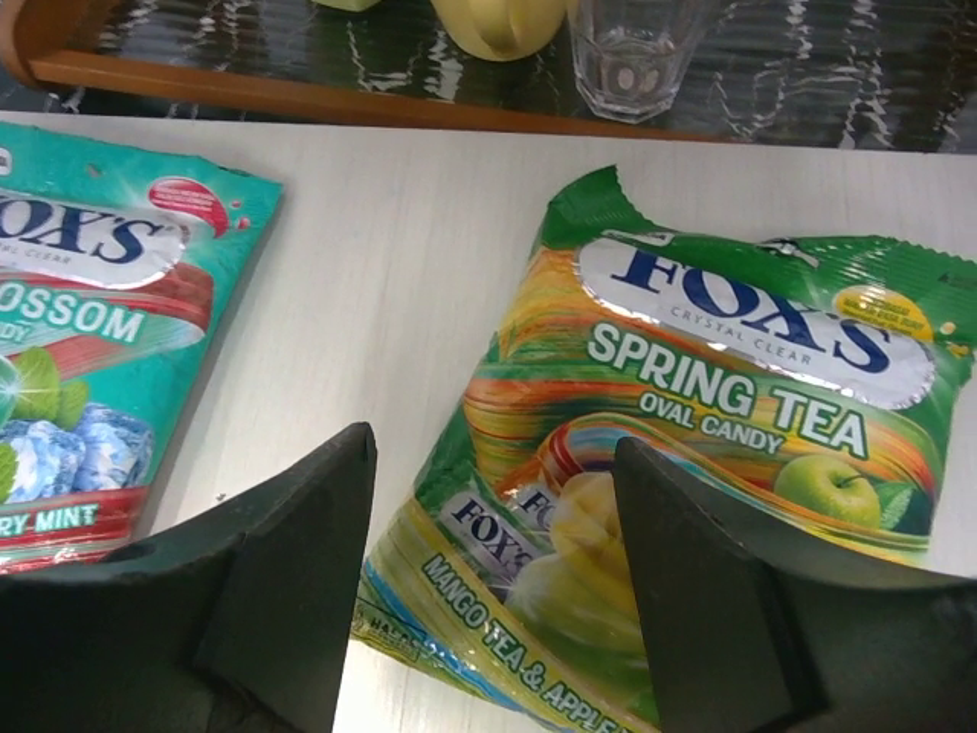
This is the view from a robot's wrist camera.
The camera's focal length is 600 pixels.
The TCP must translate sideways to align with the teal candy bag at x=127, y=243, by 0.11 metres left.
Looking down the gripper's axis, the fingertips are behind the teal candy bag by 0.07 metres.
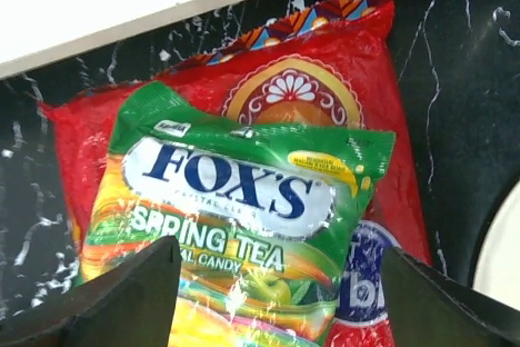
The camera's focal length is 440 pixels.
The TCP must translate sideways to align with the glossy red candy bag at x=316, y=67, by 0.02 metres right.
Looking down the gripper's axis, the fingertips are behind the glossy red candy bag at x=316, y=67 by 0.11 metres.
